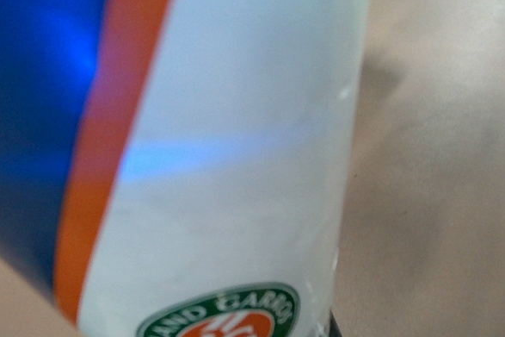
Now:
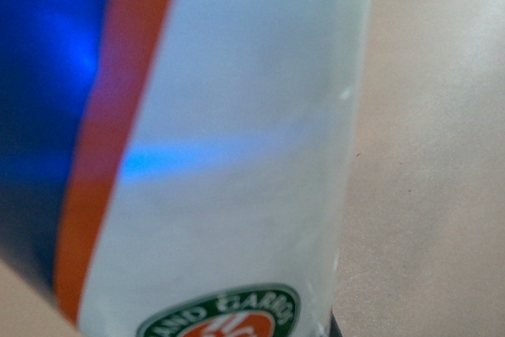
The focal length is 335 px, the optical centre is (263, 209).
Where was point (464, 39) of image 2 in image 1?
[460, 54]
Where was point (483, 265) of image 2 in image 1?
[476, 288]
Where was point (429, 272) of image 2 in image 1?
[424, 295]
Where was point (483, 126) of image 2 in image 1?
[478, 145]
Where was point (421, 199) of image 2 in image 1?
[417, 220]
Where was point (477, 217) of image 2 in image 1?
[471, 239]
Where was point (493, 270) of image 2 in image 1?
[486, 292]
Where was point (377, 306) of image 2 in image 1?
[374, 329]
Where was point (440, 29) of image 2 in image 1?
[435, 44]
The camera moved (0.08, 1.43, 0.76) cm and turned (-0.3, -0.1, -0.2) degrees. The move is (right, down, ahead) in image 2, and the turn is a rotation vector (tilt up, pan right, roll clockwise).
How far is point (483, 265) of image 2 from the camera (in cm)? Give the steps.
Same point in image 1: (476, 288)
Lens distortion: small
Corrected for the turn = (476, 288) rotated by (0.3, 0.1, 0.2) degrees = (476, 287)
Disparity in y = 287 − 265 = 22 px
Pixels from centre = 287 − 209 = 78 px
Depth = (focal length × move down − pixels from centre × move ahead) ÷ disparity = (335 × 1.43 − 78 × 0.76) ÷ 22 = (479.05 − 59.28) ÷ 22 = 419.77 ÷ 22 = 19.1 cm
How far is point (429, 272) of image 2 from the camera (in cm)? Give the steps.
Same point in image 1: (424, 295)
Lens distortion: small
Corrected for the turn = (424, 295) rotated by (0.3, 0.1, 0.2) degrees = (424, 294)
Disparity in y = 294 − 272 = 22 px
Pixels from centre = 294 − 209 = 85 px
Depth = (focal length × move down − pixels from centre × move ahead) ÷ disparity = (335 × 1.43 − 85 × 0.76) ÷ 22 = (479.05 − 64.6) ÷ 22 = 414.45 ÷ 22 = 18.8 cm
